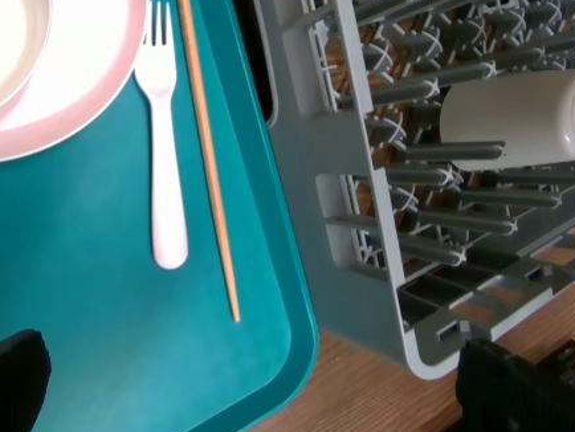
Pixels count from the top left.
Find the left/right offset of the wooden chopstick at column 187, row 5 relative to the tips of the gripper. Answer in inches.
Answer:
1.6 inches left to line up with the wooden chopstick at column 187, row 5.
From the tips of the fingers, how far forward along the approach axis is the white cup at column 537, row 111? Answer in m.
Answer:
0.197 metres.
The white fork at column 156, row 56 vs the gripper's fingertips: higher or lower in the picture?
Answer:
The white fork at column 156, row 56 is higher in the picture.
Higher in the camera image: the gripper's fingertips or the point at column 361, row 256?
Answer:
In the camera image, the point at column 361, row 256 appears higher than the gripper's fingertips.
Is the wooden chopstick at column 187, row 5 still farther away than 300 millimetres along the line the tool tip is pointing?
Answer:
No.
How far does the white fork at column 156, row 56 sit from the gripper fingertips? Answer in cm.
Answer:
The gap is 21.0 centimetres.
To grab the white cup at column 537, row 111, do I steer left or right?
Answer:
Right, that's it.
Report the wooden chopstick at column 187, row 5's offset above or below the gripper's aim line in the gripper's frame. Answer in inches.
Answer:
For the arm to point straight at the wooden chopstick at column 187, row 5, its up/down shift in the end effector's frame is 2.5 inches up.
